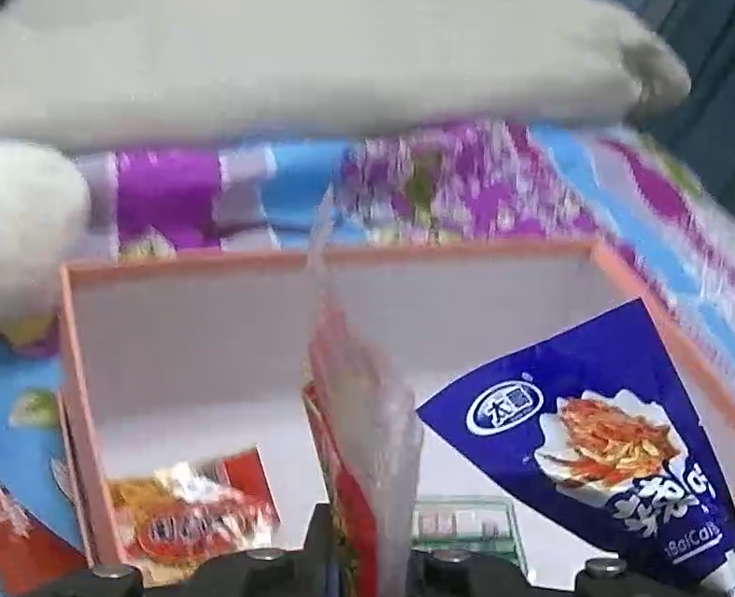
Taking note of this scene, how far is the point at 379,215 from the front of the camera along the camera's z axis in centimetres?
60.6

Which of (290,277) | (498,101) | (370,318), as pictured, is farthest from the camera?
(498,101)

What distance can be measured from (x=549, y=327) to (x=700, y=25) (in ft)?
7.250

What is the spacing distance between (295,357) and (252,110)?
0.841 ft

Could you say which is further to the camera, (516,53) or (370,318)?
(516,53)

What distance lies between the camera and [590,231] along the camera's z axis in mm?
687

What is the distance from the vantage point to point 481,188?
0.694 m

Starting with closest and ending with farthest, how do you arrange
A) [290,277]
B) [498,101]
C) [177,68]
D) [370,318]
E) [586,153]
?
[290,277] < [370,318] < [177,68] < [498,101] < [586,153]

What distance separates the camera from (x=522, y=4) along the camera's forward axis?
0.934 m

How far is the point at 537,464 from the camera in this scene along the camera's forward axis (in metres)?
0.190

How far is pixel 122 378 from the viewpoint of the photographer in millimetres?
353

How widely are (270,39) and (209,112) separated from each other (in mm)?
160

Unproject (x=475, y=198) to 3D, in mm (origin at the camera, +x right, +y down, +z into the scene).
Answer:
(106, -99, 680)

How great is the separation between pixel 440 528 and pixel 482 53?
1.955ft

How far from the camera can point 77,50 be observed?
56.6 centimetres

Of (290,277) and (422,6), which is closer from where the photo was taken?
(290,277)

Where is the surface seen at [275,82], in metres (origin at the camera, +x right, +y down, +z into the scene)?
(-0.080, -0.191, 0.595)

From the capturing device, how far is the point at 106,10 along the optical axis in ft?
2.120

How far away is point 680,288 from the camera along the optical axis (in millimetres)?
690

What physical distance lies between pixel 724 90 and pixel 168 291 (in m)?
2.358

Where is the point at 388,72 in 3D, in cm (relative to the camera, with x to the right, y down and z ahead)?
(2.2, -22.7, 67.9)

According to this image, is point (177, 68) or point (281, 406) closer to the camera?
point (281, 406)

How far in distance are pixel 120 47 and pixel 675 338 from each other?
51.9cm
